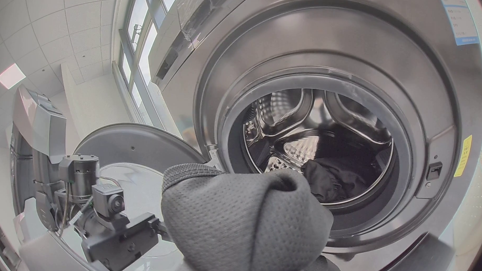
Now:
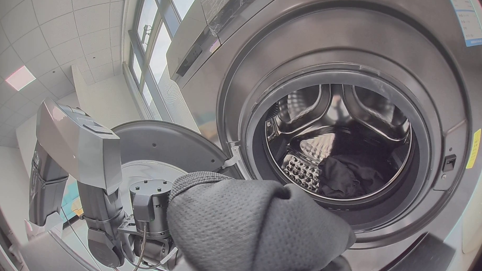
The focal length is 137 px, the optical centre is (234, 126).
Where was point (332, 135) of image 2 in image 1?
[316, 138]
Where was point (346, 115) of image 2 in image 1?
[329, 118]
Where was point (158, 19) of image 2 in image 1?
[148, 19]
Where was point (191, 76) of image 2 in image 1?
[170, 79]
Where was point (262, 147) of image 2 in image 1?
[241, 151]
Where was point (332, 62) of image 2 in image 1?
[301, 66]
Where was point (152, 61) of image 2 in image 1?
[142, 61]
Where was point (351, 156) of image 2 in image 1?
[333, 159]
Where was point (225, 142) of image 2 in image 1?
[203, 145]
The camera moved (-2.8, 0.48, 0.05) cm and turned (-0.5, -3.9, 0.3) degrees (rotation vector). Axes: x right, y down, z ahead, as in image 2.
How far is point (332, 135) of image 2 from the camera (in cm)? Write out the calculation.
In image 1: (316, 138)
Lens distortion: too large to triangulate
Estimated depth ≈ 40.2 cm
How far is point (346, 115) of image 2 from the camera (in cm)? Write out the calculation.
In image 1: (329, 118)
Lens distortion: too large to triangulate
Estimated depth ≈ 34.3 cm
